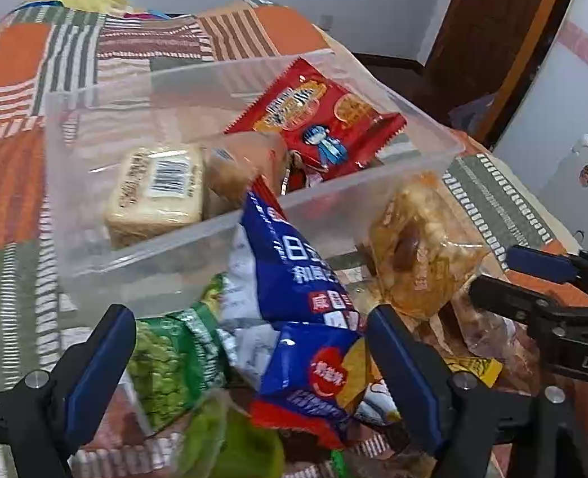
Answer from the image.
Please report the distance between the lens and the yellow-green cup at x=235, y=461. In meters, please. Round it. about 0.11 m
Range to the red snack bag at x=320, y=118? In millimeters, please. about 231 mm
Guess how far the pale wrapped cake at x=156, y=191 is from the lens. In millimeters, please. about 181 mm
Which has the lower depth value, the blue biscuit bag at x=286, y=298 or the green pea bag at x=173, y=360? the blue biscuit bag
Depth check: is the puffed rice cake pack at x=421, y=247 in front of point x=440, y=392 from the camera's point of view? no
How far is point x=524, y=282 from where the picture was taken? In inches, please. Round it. about 10 in
